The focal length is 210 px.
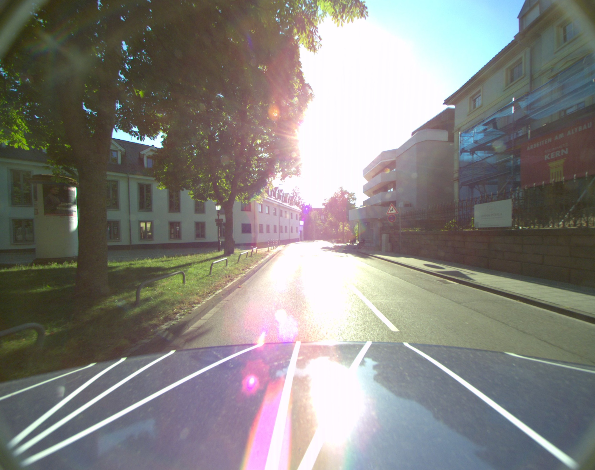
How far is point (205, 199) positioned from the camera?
15.8 metres

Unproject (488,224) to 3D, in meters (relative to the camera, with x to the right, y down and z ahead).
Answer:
(7.38, -0.51, 8.11)

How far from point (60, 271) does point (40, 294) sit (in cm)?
349

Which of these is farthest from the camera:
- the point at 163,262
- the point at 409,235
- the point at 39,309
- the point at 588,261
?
the point at 409,235

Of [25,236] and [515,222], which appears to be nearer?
[515,222]

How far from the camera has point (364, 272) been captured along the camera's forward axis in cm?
884

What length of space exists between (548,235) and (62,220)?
18.8m

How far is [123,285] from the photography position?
5.96 m

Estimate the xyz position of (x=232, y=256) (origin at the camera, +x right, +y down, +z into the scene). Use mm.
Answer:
(-4089, 1166, 12965)

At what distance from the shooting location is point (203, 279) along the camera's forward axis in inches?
274

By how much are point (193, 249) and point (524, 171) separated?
24.9 m

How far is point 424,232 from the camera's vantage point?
12.1m

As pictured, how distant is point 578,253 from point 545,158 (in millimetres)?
5064

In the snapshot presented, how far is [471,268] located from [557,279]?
2.74 m

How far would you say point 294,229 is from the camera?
45.1 meters

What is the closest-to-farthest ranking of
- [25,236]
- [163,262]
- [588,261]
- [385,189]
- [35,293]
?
[35,293] < [588,261] < [163,262] < [25,236] < [385,189]

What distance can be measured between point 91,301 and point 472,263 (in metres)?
12.3

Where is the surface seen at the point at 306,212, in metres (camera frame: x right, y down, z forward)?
(2.73, -8.61, 71.87)

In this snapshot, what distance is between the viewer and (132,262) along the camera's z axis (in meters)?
10.5

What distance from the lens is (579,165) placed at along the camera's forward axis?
7168mm

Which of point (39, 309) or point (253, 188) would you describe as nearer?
point (39, 309)

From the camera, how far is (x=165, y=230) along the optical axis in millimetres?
21595

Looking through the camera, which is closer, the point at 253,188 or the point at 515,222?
the point at 515,222
